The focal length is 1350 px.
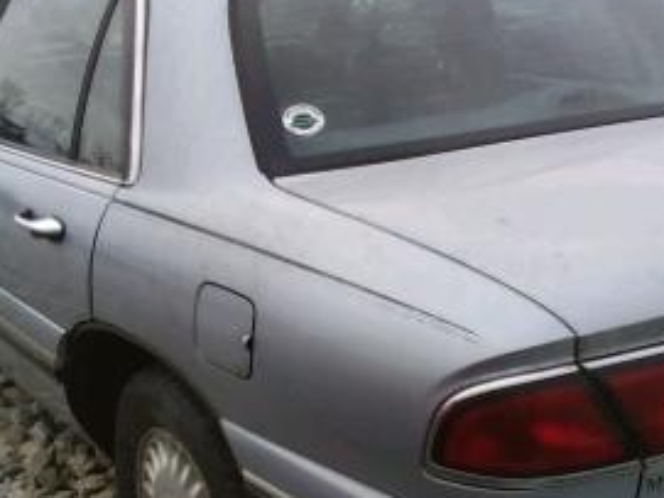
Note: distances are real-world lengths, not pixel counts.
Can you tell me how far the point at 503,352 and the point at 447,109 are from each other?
936mm

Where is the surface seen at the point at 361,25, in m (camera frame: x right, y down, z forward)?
(0.06, -0.46, 2.83)

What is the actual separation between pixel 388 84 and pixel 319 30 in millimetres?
188

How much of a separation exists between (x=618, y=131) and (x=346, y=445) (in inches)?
39.5

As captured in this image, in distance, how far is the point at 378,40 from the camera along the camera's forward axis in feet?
9.25

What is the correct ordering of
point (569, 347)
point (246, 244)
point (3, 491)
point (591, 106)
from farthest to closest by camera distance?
point (3, 491)
point (591, 106)
point (246, 244)
point (569, 347)

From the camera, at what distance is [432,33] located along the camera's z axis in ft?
9.47

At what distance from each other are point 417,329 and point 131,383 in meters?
1.00

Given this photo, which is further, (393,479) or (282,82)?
(282,82)

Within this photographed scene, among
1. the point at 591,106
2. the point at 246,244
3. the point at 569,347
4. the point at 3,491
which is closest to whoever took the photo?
the point at 569,347

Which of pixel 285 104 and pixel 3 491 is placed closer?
pixel 285 104

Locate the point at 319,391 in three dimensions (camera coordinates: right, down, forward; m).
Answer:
(-0.02, 0.23, 2.15)

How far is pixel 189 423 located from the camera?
2.60 metres

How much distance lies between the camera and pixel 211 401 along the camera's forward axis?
96.9 inches

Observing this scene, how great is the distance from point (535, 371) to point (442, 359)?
0.14 meters

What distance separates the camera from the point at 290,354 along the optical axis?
2.20 metres

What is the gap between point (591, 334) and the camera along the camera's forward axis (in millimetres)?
1920

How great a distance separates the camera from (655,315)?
6.42 feet

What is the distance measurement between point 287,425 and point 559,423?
52cm

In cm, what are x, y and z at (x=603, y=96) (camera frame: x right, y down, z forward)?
(59, -33, 289)

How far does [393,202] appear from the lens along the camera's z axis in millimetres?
2355

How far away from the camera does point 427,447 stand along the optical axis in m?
1.98

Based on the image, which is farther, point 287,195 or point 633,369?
point 287,195
